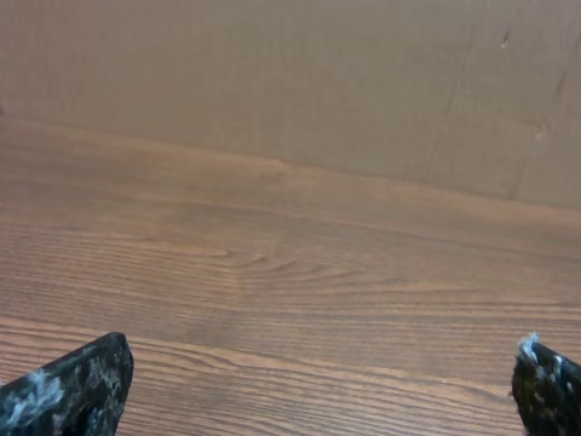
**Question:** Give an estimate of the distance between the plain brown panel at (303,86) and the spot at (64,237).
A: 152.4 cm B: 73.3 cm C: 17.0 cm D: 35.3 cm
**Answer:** D

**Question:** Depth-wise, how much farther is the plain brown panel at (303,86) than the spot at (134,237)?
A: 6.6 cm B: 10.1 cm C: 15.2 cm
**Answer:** C

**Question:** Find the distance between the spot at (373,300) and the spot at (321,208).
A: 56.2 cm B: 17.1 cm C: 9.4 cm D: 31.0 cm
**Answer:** B

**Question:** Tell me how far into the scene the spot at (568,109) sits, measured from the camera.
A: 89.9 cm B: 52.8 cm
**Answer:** B

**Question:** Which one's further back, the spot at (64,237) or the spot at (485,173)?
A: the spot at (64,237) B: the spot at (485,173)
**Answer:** B

